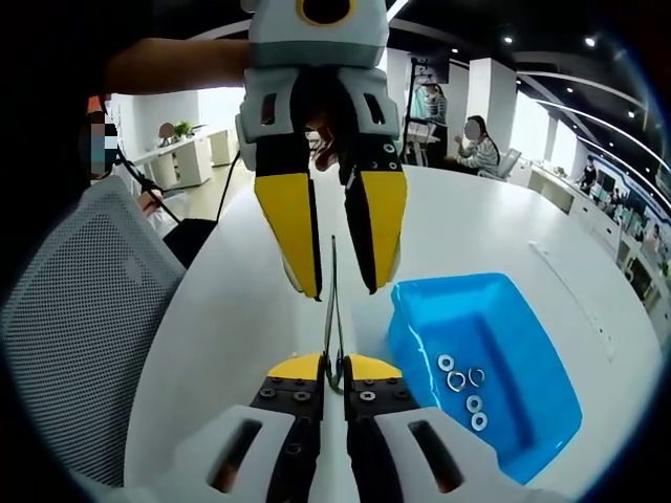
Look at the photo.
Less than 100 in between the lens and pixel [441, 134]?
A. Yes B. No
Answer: A
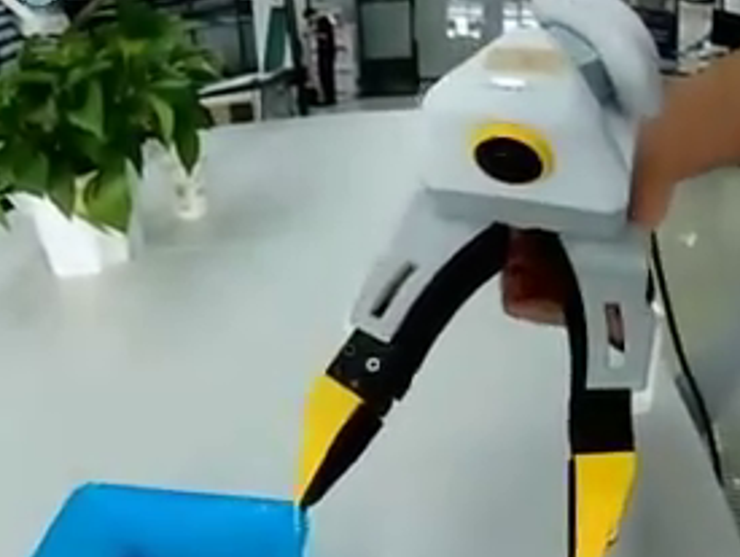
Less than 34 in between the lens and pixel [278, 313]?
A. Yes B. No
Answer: A
